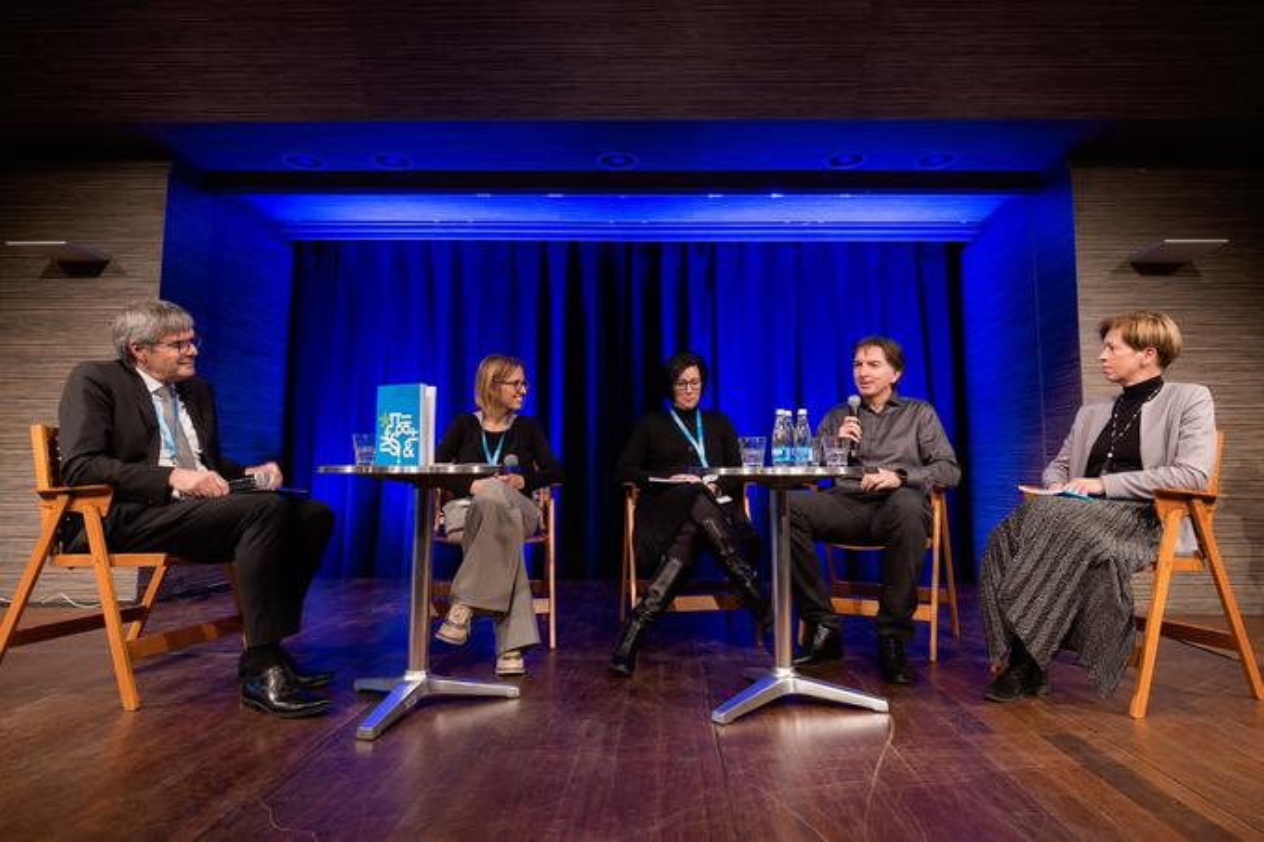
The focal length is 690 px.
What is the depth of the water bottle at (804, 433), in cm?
232.2
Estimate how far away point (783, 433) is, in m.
2.316
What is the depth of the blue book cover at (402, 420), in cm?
199.8
